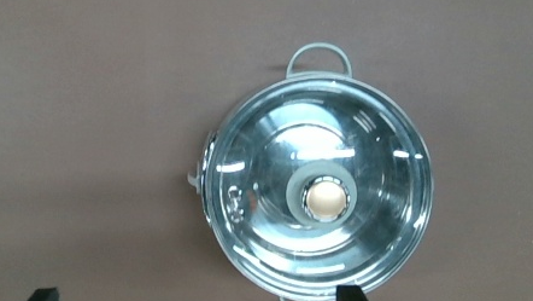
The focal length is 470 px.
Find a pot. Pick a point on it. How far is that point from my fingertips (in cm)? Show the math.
Where the fingertips would meet: pixel (199, 294), depth ≈ 16.4 cm
Pot: pixel (314, 177), depth ≈ 45.6 cm
Forward = object depth - fingertip depth = 45.6 - 16.4 = 29.2 cm
Right of the fingertips ≈ 9.3 cm
Down from the fingertips ≈ -0.8 cm
Straight-line distance = sqrt(forward^2 + right^2 + down^2) = sqrt(29.2^2 + 9.3^2 + (-0.8)^2) = 30.7 cm
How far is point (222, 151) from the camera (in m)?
0.523
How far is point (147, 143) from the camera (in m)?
0.631
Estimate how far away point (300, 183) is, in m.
0.465
